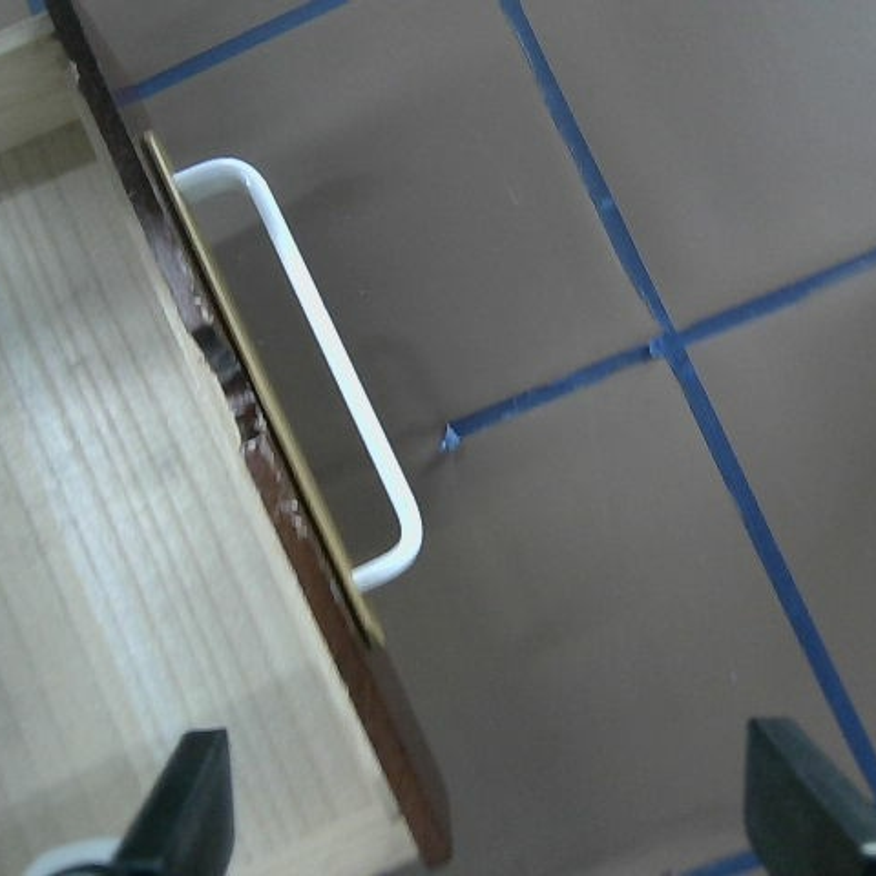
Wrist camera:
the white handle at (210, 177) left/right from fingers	Left: 8.9 cm
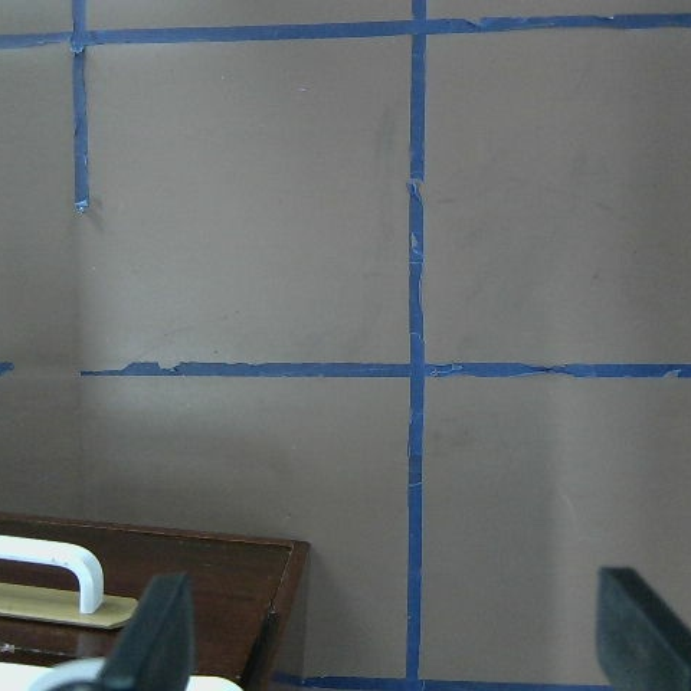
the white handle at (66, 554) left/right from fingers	Left: 15.1 cm
